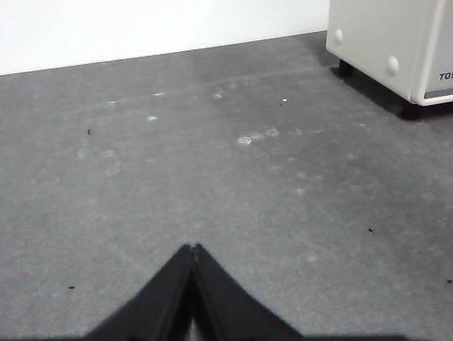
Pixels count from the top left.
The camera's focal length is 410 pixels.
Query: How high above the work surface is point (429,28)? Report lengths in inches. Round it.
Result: 4 inches
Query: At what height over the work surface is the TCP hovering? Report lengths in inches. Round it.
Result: 5 inches
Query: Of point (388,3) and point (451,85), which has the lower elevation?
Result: Point (451,85)
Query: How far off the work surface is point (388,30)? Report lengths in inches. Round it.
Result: 3 inches
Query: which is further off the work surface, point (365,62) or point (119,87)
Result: Point (365,62)
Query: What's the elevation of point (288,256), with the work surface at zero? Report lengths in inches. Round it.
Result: 0 inches
